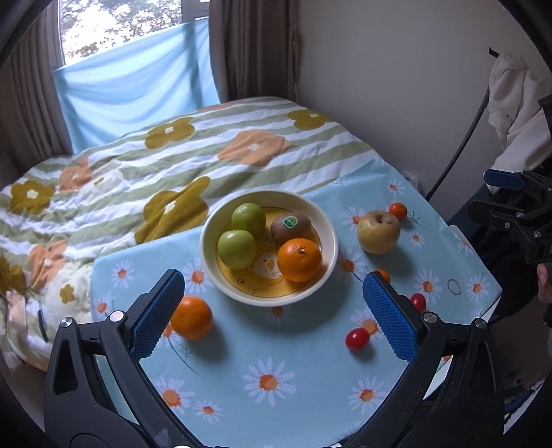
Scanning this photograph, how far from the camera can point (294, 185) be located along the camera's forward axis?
2.276ft

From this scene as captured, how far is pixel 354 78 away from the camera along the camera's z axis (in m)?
0.886

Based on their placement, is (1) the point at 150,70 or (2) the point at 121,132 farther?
(2) the point at 121,132

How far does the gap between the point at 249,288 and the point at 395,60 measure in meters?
1.009

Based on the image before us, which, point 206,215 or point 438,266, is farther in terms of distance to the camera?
point 206,215

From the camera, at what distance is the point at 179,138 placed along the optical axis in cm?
86.8

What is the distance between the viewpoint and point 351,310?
259mm

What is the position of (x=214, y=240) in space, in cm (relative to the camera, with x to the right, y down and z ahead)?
(-9.3, 4.6, 31.5)

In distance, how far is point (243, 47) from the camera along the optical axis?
103.8 centimetres

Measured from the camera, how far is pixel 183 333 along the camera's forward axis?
205mm

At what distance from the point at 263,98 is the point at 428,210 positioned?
118.6cm

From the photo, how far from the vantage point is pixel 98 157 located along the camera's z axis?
0.759m

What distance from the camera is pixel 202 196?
61.8 centimetres

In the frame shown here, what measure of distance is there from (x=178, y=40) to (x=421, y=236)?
5.093 ft

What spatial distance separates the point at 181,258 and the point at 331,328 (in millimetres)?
246

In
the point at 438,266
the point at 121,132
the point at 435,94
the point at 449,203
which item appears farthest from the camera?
the point at 121,132

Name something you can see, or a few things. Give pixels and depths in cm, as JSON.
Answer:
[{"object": "bowl", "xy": [329, 224], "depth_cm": 31.6}, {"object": "orange", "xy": [299, 259], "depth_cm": 25.6}]

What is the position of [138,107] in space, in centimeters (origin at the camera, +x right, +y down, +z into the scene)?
(-90.2, -68.7, 107.0)
